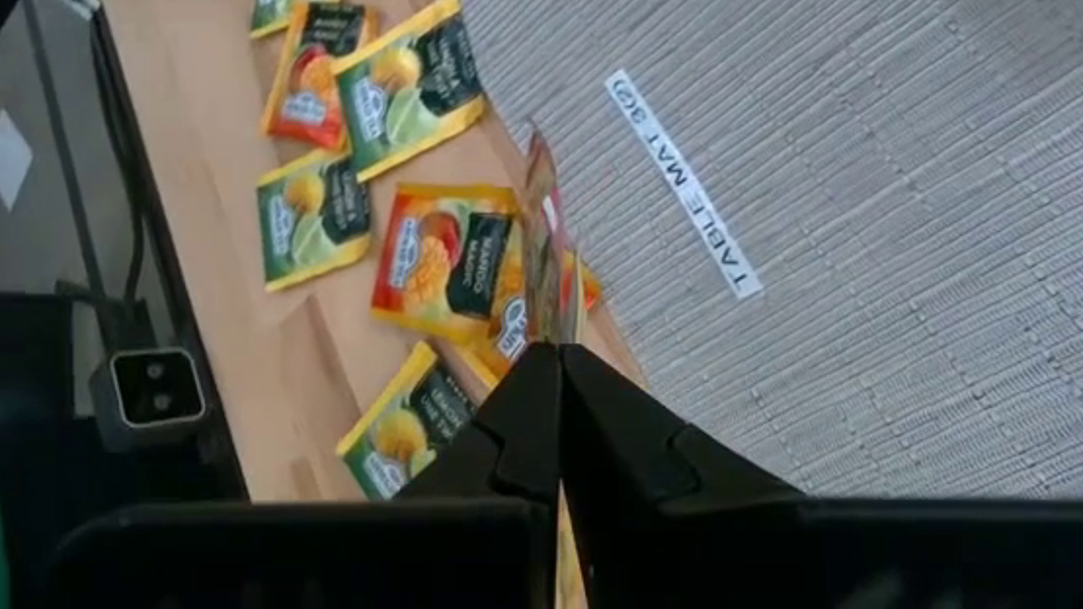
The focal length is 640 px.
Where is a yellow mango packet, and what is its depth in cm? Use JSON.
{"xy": [447, 256], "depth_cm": 27.6}
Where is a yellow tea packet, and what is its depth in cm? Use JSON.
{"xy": [313, 196], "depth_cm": 33.3}
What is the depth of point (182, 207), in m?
0.401
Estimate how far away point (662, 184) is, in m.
0.238
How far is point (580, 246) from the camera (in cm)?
25.3
